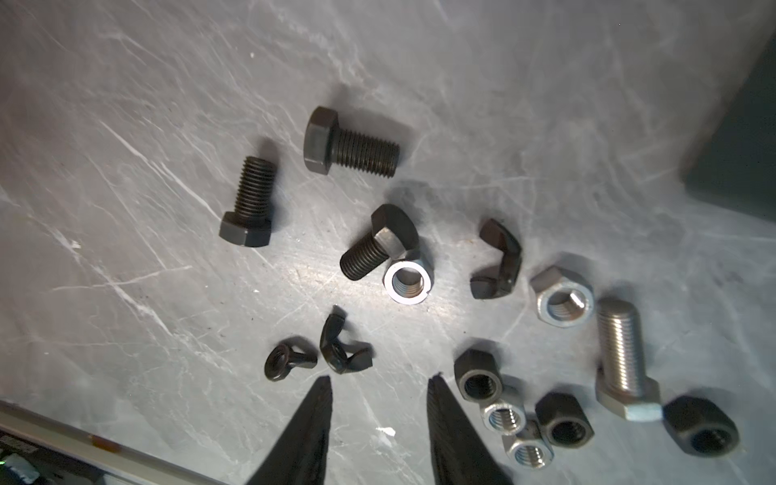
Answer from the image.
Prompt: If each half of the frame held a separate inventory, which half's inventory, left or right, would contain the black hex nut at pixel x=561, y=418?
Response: right

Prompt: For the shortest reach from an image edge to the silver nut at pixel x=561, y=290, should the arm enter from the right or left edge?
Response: right

